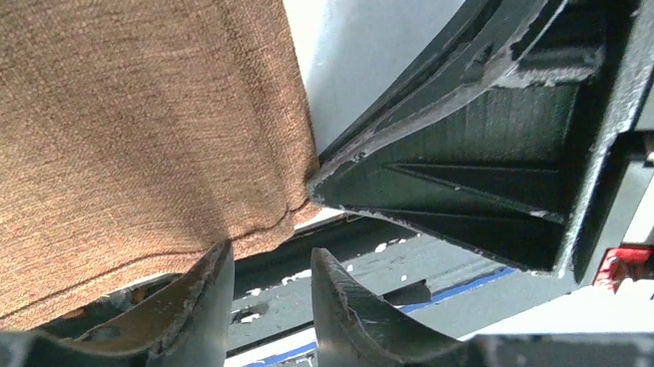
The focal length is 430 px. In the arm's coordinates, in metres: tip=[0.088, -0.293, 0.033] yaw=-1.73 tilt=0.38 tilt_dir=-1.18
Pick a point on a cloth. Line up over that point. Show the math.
Cloth: at (80, 134)
Where the gripper would land: (257, 228)
Error right in the image ~ -0.051 m
Error up in the image ~ 0.046 m
Image right, in the arm's axes = (cos(yaw), sin(yaw)) = (cos(-1.73), sin(-1.73)) = (-0.159, -0.987)
Image up, in the arm's axes = (-sin(yaw), cos(yaw)) = (0.987, -0.159)
Move = error right * image right + error up * image up = -0.051 * (-0.159, -0.987) + 0.046 * (0.987, -0.159) = (0.054, 0.043) m
New position = tip + move = (0.088, -0.293) + (0.054, 0.043) = (0.142, -0.250) m
Length of the move = sqrt(0.054**2 + 0.043**2) = 0.069 m
Lined up before moving (within 0.02 m)? 0.069 >= 0.02, so no
